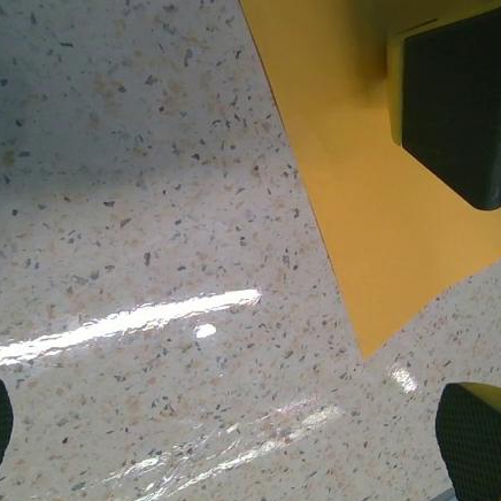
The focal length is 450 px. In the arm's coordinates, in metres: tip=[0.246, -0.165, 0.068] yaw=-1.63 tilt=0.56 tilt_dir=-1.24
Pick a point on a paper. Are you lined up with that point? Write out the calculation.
Paper: at (403, 238)
Going straight down, the gripper lands at: (129, 303)
Gap right in the image ≈ 0.127 m
Gap up in the image ≈ 0.006 m
Image right, in the arm's axes = (cos(yaw), sin(yaw)) = (cos(-1.63), sin(-1.63)) = (-0.059, -0.998)
Image up, in the arm's axes = (-sin(yaw), cos(yaw)) = (0.998, -0.059)
Move = gap right · image right + gap up · image up = 0.127 · (-0.059, -0.998) + 0.006 · (0.998, -0.059) = (-0.002, -0.127) m
New position = tip + move = (0.246, -0.165) + (-0.002, -0.127) = (0.244, -0.292) m
Length of the move = √((-0.002)² + (-0.127)²) = 0.127 m
Lined up (within 0.02 m)? 0.127 ≥ 0.02, so no
